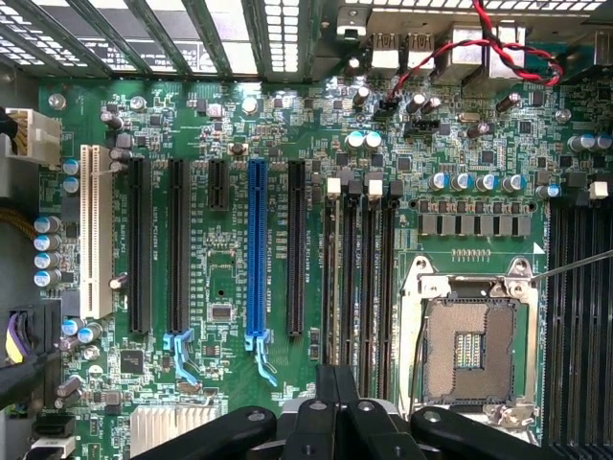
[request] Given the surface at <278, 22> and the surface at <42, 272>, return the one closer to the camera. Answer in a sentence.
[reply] Measured from the camera, the closer of the surface at <278, 22> and the surface at <42, 272> is the surface at <278, 22>.
